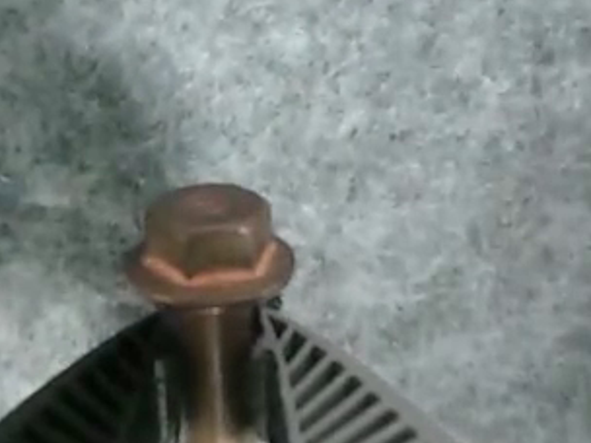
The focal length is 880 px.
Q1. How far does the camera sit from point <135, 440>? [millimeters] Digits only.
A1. 104

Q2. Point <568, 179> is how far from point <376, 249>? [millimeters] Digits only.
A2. 34

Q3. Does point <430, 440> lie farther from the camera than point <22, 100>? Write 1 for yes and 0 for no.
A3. 0

